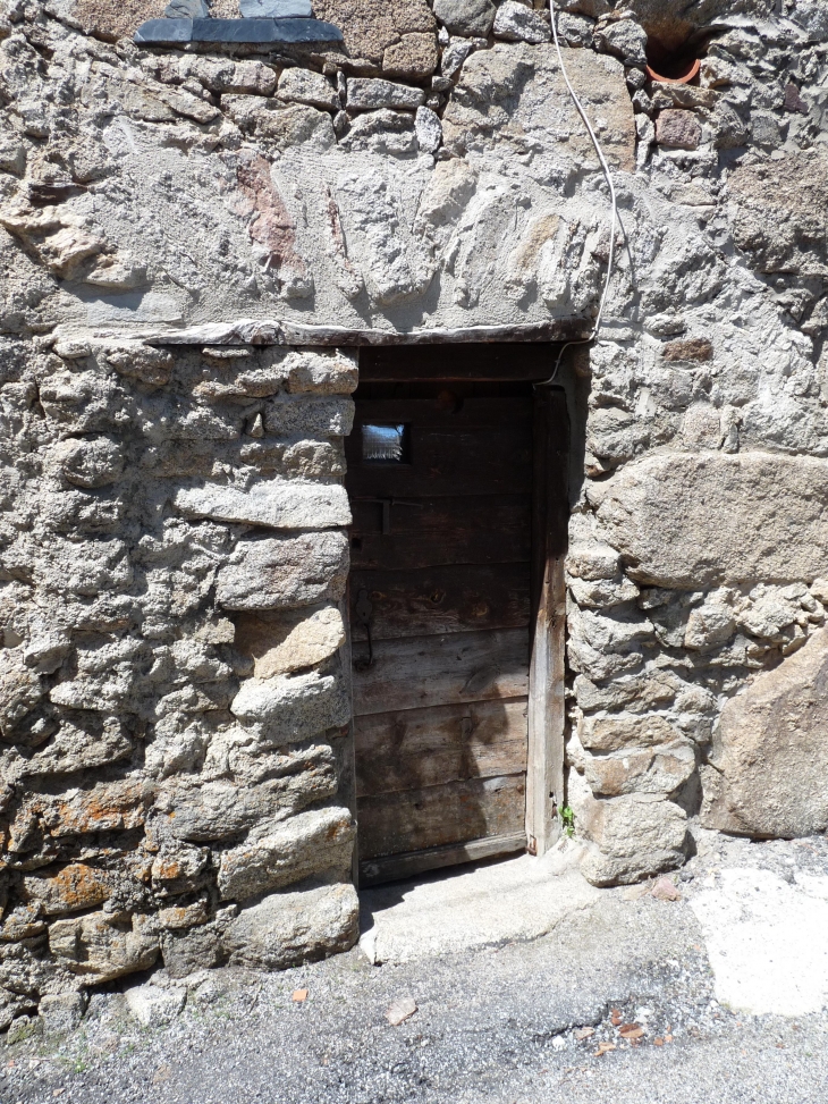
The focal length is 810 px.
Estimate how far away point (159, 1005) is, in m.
1.98
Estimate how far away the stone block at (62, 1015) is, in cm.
192.9
